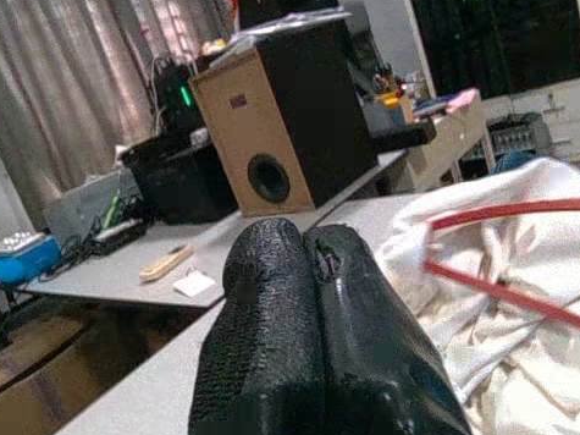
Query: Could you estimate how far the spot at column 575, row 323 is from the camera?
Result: Around 0.286 m.
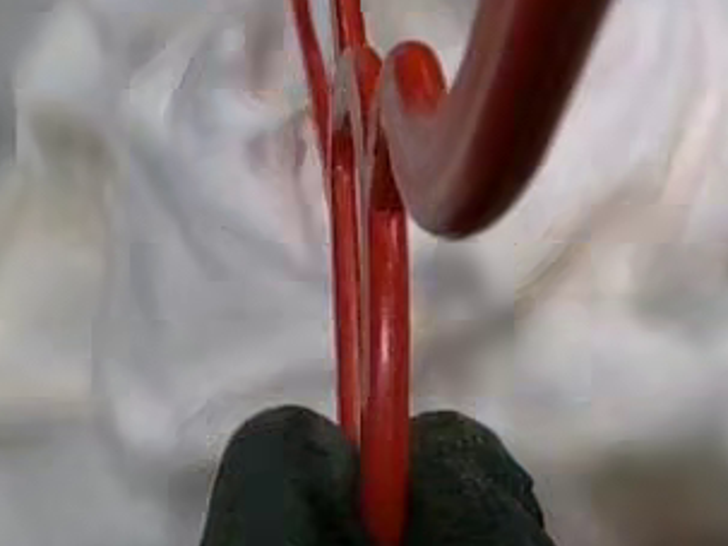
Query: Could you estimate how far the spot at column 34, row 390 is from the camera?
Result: Around 0.294 m.
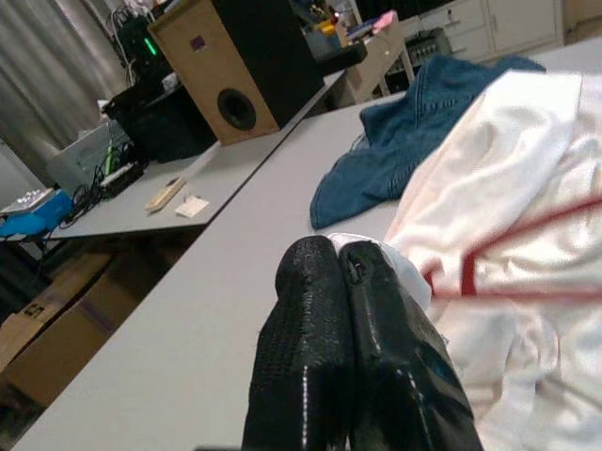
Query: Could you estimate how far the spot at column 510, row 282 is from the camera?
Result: Around 0.237 m.
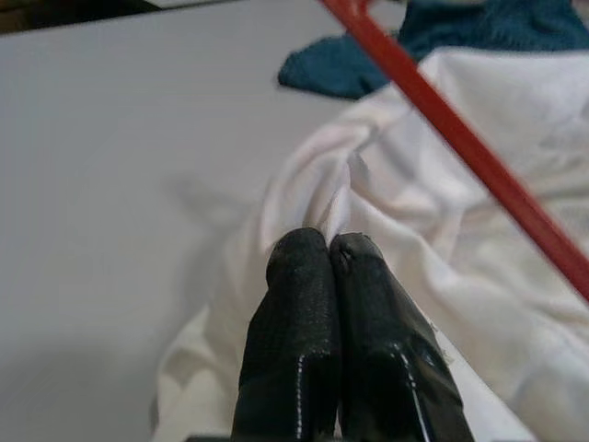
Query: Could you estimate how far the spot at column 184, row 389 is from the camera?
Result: Around 0.130 m.
